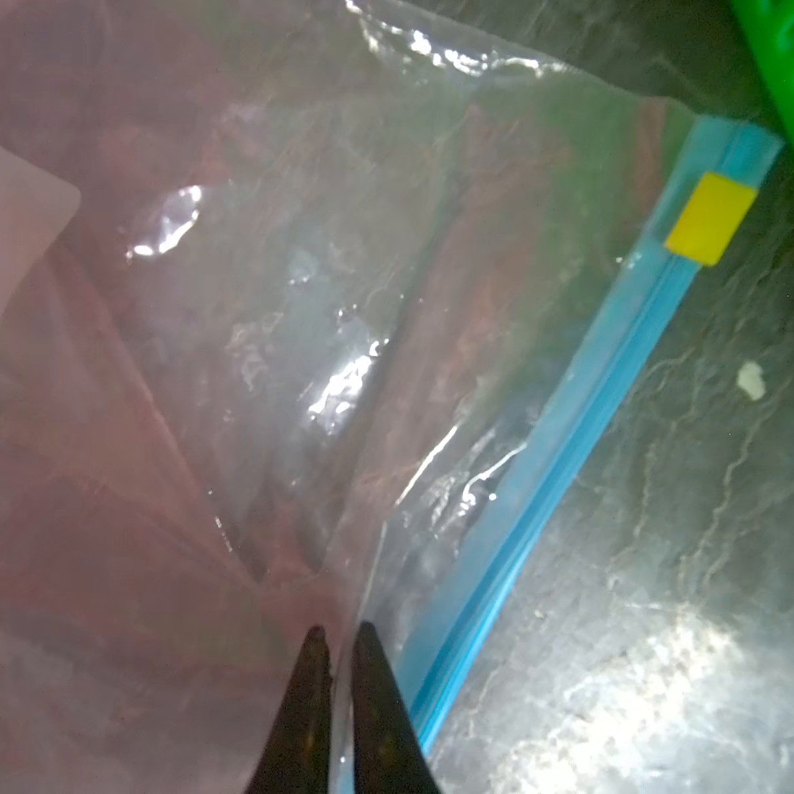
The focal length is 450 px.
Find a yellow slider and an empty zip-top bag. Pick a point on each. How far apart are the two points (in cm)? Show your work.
Yellow slider: pixel (707, 217), depth ≈ 9.5 cm
Empty zip-top bag: pixel (295, 309), depth ≈ 10.8 cm
Gap in the image plane ≈ 9.1 cm
Depth gap = 10.8 - 9.5 = 1.3 cm
Straight-line distance = sqrt(gap in the image plane^2 + depth gap^2) = sqrt(9.1^2 + 1.3^2) = 9.2 cm
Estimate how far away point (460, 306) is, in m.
0.103
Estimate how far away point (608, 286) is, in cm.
9.9
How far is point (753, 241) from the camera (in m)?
0.095
